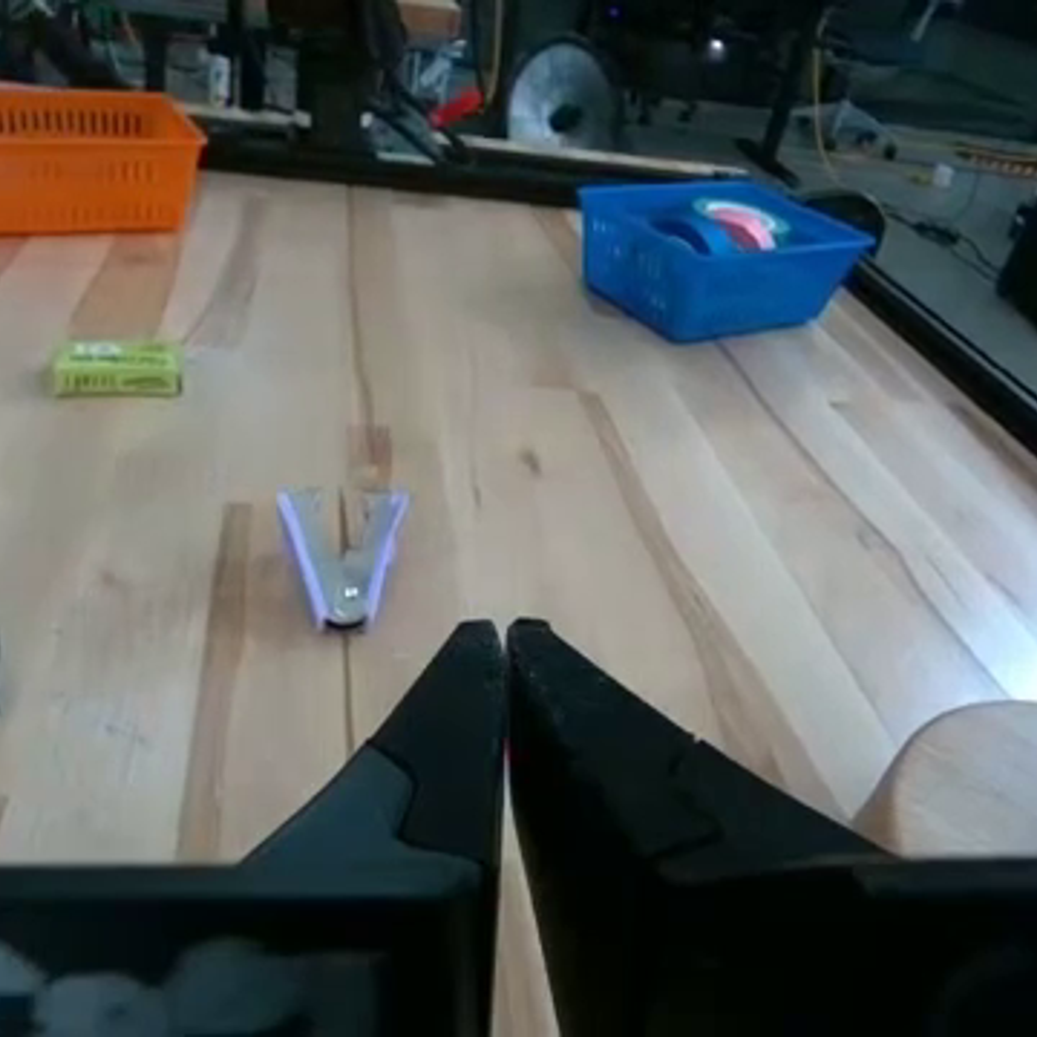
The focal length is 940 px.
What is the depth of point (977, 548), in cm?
39.8
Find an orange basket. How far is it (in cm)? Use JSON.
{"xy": [56, 159], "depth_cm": 51.3}
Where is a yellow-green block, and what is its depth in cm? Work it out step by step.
Pixel: (102, 370)
Opposite edges: (50, 368), (180, 368)
Size in pixels = 180 − 50 = 130 px
Real size ≈ 5.3 cm
Depth = focal length × real size ÷ size in pixels = 940 × 5.3 ÷ 130 = 38.3 cm
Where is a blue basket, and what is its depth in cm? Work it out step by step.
Pixel: (730, 292)
Opposite edges: (583, 267), (859, 253)
Size in pixels = √((859 − 583)² + (267 − 253)²) = 276 px
Real size ≈ 15.8 cm
Depth = focal length × real size ÷ size in pixels = 940 × 15.8 ÷ 276 = 53.8 cm
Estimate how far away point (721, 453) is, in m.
0.43
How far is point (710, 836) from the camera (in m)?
0.06
